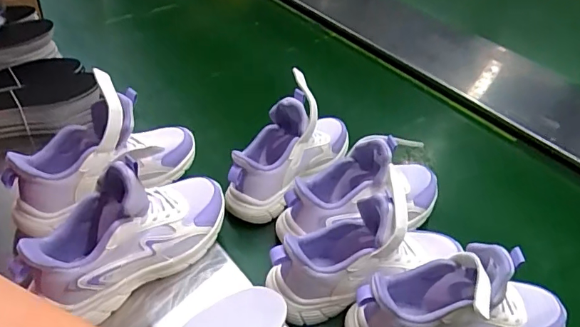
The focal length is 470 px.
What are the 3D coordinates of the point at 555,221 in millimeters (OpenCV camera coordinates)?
(396, 86, 712)

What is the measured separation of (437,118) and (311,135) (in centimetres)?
32.8

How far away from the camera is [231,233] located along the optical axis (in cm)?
64.3

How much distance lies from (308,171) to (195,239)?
20.8cm

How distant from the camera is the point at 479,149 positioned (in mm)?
856

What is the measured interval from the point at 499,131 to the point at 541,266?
0.989 ft

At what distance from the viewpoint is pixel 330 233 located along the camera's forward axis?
56.1cm

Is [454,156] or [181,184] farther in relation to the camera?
[454,156]

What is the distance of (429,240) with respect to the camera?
0.611 meters

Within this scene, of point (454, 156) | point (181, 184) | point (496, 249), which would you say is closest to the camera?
point (496, 249)

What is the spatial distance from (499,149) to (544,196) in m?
0.125

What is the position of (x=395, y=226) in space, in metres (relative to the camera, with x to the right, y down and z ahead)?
(0.112, 0.066, 0.502)

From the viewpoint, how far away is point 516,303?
52.5 centimetres

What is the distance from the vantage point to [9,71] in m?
0.750

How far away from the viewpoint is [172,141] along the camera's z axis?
664 millimetres

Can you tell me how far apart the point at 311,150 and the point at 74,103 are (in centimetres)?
36.4

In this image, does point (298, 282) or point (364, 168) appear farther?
point (364, 168)

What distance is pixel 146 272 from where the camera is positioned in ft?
1.750

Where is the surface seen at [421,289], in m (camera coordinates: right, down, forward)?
(0.151, 0.145, 0.550)

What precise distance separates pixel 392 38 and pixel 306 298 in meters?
0.958

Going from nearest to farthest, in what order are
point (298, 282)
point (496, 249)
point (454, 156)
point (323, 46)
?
1. point (496, 249)
2. point (298, 282)
3. point (454, 156)
4. point (323, 46)

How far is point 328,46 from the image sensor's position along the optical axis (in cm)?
104.1

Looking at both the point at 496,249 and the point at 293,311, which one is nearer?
the point at 496,249
